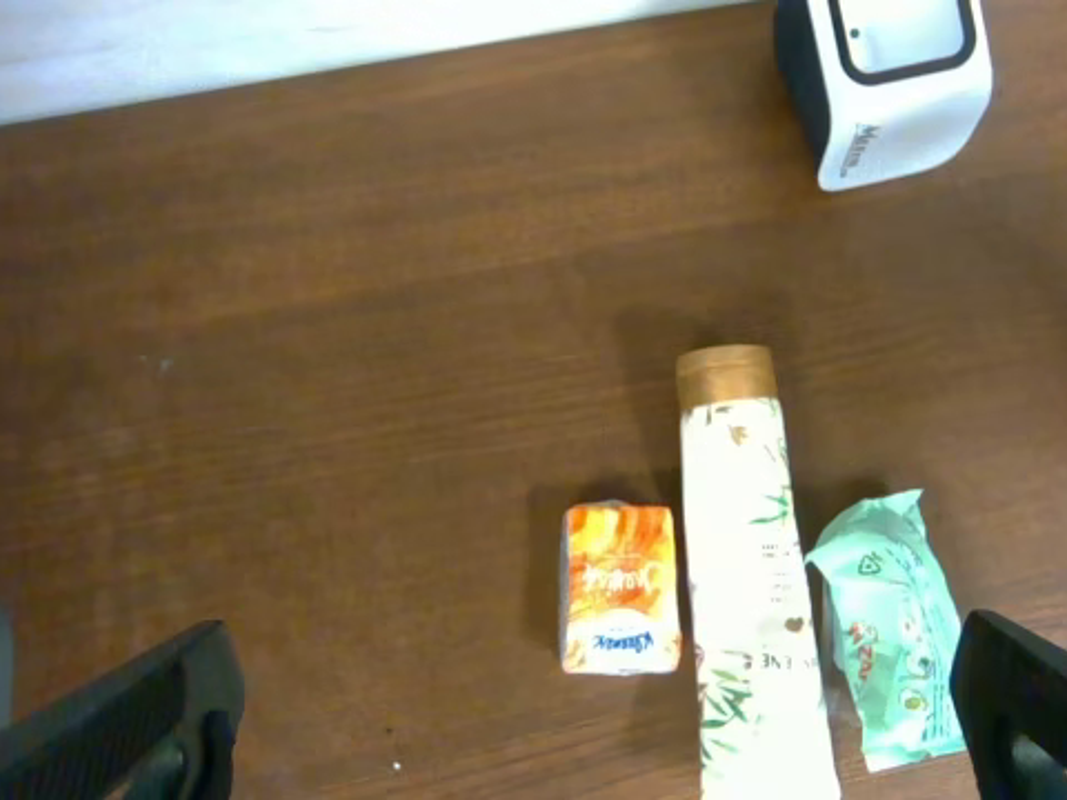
Prompt: If the teal packet located at (890,630) were moved to the other side of the small orange packet located at (623,636), which way would it travel in the picture, left or right?
[A] right
[B] left
Response: [B]

Prompt: After mirroring the image top-to-bottom, is the teal packet located at (890,630) on the right or left side?
[A] right
[B] left
Response: [A]

